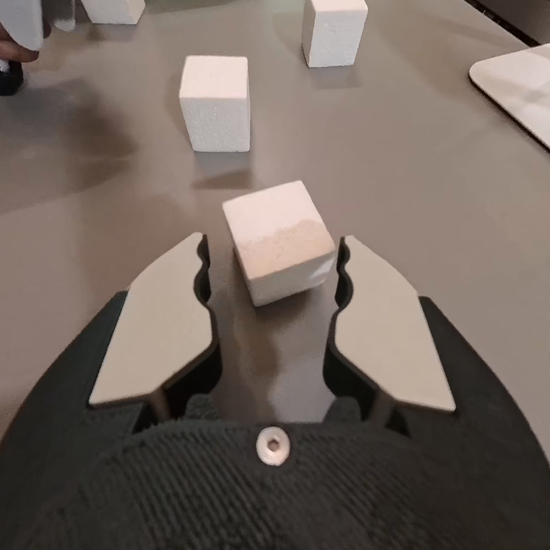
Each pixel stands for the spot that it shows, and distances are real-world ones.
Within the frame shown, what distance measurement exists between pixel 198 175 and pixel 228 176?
0.081 ft

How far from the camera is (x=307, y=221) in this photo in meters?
0.148

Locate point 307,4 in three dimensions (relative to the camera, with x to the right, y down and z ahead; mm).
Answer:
(31, -264, 249)

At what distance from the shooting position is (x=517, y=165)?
23.3cm

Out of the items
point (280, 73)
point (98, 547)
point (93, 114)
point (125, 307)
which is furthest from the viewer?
point (280, 73)

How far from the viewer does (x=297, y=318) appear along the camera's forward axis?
0.180 meters

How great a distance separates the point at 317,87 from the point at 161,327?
0.932ft

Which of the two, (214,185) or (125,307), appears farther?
(214,185)

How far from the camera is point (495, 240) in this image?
0.205 m

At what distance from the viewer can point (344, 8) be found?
0.761ft

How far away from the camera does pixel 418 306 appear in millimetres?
89

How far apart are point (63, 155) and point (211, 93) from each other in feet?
0.453

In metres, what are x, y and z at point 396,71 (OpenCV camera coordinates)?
(0.127, -0.216, 0.277)

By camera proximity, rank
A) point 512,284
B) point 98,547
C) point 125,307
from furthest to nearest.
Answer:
point 512,284 > point 125,307 > point 98,547

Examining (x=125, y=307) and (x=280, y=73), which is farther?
(x=280, y=73)

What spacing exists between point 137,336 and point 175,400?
0.81 inches

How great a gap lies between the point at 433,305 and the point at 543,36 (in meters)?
0.458

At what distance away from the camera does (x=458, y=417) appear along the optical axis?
0.205 feet

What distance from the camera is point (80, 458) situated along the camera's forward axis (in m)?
0.055

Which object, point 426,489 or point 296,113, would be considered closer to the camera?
point 426,489

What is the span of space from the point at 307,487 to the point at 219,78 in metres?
0.232

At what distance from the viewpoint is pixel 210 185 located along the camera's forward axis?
21.6 cm

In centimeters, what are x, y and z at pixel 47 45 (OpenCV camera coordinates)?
(-24.2, -24.5, 27.6)
